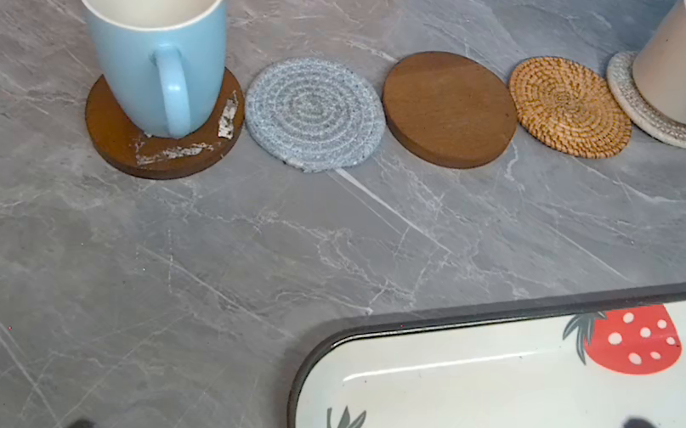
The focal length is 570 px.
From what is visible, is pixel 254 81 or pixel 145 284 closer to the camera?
pixel 145 284

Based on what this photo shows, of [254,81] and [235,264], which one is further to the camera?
[254,81]

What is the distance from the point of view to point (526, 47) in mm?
512

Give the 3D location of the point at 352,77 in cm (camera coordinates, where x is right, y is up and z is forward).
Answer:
(0.8, 10.5, 45.5)

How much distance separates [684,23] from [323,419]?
37.6cm

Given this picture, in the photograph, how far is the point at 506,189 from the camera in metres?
0.426

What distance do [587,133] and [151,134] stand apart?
1.104 ft

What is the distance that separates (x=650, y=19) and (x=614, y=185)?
23.1cm

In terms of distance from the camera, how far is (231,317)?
35.4 centimetres

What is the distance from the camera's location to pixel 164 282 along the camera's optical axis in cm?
35.9

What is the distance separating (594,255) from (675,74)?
0.162 metres

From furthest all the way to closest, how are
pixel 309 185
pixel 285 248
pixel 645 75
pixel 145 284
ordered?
pixel 645 75
pixel 309 185
pixel 285 248
pixel 145 284

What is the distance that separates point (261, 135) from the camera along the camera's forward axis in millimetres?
414

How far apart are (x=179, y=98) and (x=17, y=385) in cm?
16.5

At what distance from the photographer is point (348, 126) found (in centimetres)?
42.8

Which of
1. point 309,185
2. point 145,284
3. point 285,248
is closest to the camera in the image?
point 145,284

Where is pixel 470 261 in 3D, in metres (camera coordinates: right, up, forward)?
(0.086, -0.028, 0.392)

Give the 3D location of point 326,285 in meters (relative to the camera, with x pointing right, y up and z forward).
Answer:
(-0.010, -0.040, 0.371)

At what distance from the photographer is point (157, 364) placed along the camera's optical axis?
336 mm

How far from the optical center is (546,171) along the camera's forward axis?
43.9 centimetres

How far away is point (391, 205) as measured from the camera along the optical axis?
407 millimetres

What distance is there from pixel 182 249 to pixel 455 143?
20.7 centimetres

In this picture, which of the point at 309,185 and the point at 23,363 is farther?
the point at 309,185
